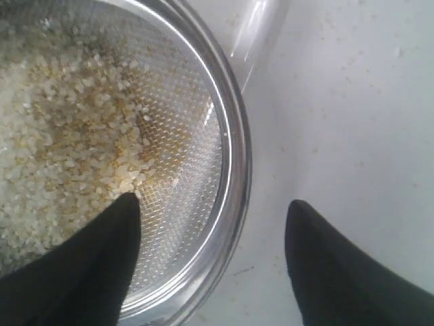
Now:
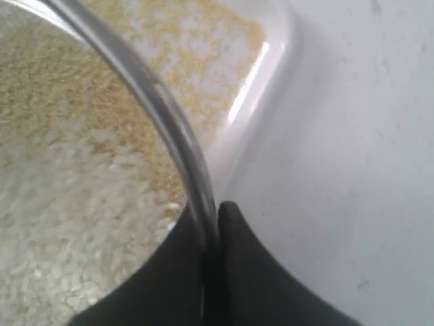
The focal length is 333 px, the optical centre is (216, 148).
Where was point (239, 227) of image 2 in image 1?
on the gripper
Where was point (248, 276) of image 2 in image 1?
on the gripper
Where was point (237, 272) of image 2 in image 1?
on the gripper
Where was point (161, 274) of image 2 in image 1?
on the gripper
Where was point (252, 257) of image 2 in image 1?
on the gripper
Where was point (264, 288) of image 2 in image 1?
on the gripper
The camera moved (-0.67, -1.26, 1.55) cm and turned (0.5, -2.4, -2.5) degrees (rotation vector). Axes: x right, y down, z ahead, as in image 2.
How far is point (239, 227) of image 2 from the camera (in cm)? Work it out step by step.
Match in image 1: it moves with the camera, so can't triangulate
Depth by eye: about 10.4 cm
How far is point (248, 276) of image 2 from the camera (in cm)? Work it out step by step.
Match in image 1: it moves with the camera, so can't triangulate
Depth by eye: about 7.8 cm
